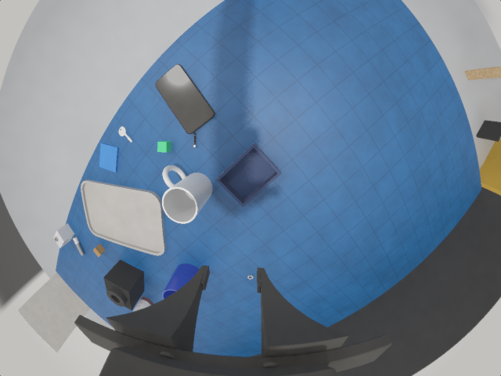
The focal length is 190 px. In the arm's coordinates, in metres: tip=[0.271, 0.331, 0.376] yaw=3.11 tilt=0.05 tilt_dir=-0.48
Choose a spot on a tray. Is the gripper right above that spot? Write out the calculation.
Tray: at (248, 175)
Where the gripper would land: (253, 169)
Offset right in the picture ≈ -0.010 m
Offset up in the picture ≈ -0.012 m
Picture right, in the arm's axes = (cos(yaw), sin(yaw)) = (cos(3.11), sin(3.11)) = (-1.000, 0.032)
Picture up, in the arm's axes = (-sin(yaw), cos(yaw)) = (-0.032, -1.000)
Move = offset right * picture right + offset up * picture up = -0.010 * (-1.000, 0.032) + (-0.012) * (-0.032, -1.000) = (0.010, 0.012) m
Target = tip + move = (0.271, 0.331) + (0.010, 0.012) = (0.281, 0.343) m
Distance to move = sqrt(0.010^2 + 0.012^2) = 0.016 m
Lined up (within 0.02 m)? 0.016 < 0.02, so yes
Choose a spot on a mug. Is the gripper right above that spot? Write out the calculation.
Mug: at (181, 200)
Where the gripper would land: (253, 169)
Offset right in the picture ≈ -0.141 m
Offset up in the picture ≈ -0.057 m
Picture right, in the arm's axes = (cos(yaw), sin(yaw)) = (cos(3.11), sin(3.11)) = (-1.000, 0.032)
Picture up, in the arm's axes = (-sin(yaw), cos(yaw)) = (-0.032, -1.000)
Move = offset right * picture right + offset up * picture up = -0.141 * (-1.000, 0.032) + (-0.057) * (-0.032, -1.000) = (0.143, 0.052) m
Target = tip + move = (0.271, 0.331) + (0.143, 0.052) = (0.414, 0.383) m
Distance to move = sqrt(0.143^2 + 0.052^2) = 0.152 m
Lined up (within 0.02 m)? 0.152 >= 0.02, so no
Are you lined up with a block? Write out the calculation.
Block: at (163, 146)
Where the gripper would land: (253, 169)
Offset right in the picture ≈ -0.179 m
Offset up in the picture ≈ 0.049 m
Picture right, in the arm's axes = (cos(yaw), sin(yaw)) = (cos(3.11), sin(3.11)) = (-1.000, 0.032)
Picture up, in the arm's axes = (-sin(yaw), cos(yaw)) = (-0.032, -1.000)
Move = offset right * picture right + offset up * picture up = -0.179 * (-1.000, 0.032) + 0.049 * (-0.032, -1.000) = (0.177, -0.055) m
Target = tip + move = (0.271, 0.331) + (0.177, -0.055) = (0.448, 0.276) m
Distance to move = sqrt(0.177^2 + (-0.055)^2) = 0.185 m
Lined up (within 0.02 m)? 0.185 >= 0.02, so no
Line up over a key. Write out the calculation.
Key: at (124, 133)
Where the gripper would land: (253, 169)
Offset right in the picture ≈ -0.297 m
Offset up in the picture ≈ 0.084 m
Picture right, in the arm's axes = (cos(yaw), sin(yaw)) = (cos(3.11), sin(3.11)) = (-1.000, 0.032)
Picture up, in the arm's axes = (-sin(yaw), cos(yaw)) = (-0.032, -1.000)
Move = offset right * picture right + offset up * picture up = -0.297 * (-1.000, 0.032) + 0.084 * (-0.032, -1.000) = (0.294, -0.094) m
Target = tip + move = (0.271, 0.331) + (0.294, -0.094) = (0.565, 0.237) m
Distance to move = sqrt(0.294^2 + (-0.094)^2) = 0.309 m
Lined up before moving (within 0.02 m)? 0.309 >= 0.02, so no
